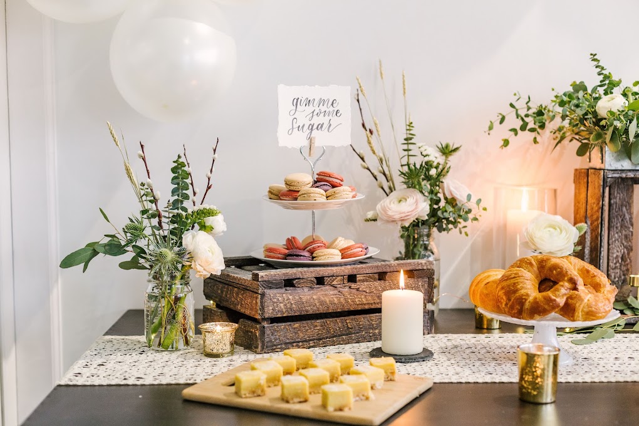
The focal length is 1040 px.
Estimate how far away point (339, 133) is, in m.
2.224
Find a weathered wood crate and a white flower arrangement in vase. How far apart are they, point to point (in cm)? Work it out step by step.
Weathered wood crate: pixel (309, 301), depth ≈ 197.2 cm
White flower arrangement in vase: pixel (163, 247), depth ≈ 196.5 cm
Difference in the image plane ≈ 29.2 cm
Depth difference = 197.2 − 196.5 = 0.7 cm
Straight-line distance = √(difference in the image plane² + depth difference²) = √(29.2² + 0.7²) = 29.2 cm
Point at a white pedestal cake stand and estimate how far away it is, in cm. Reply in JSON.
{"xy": [550, 328], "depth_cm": 189.1}
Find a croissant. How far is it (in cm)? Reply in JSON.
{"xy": [528, 287], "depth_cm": 185.5}
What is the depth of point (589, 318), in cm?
183.1
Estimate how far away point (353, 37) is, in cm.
235.7
